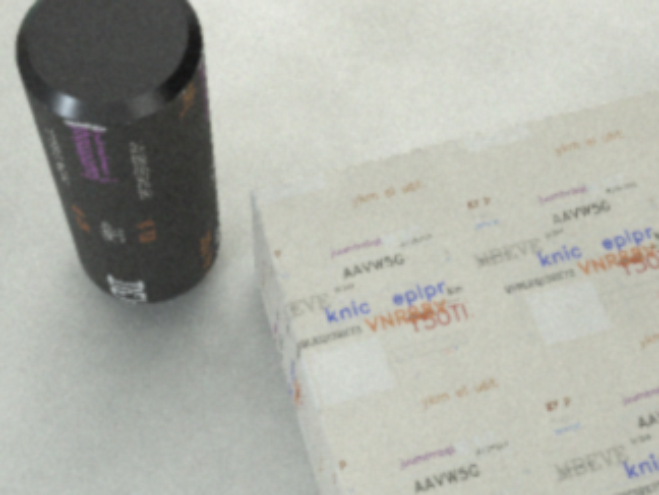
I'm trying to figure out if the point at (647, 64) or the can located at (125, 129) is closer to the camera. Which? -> can located at (125, 129)
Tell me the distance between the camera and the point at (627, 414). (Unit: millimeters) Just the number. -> 389
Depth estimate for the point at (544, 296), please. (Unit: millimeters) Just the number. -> 405
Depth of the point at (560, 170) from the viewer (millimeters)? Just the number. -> 424
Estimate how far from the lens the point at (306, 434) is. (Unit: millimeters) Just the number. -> 439
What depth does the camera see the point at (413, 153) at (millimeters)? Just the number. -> 425
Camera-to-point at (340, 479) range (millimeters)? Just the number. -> 378
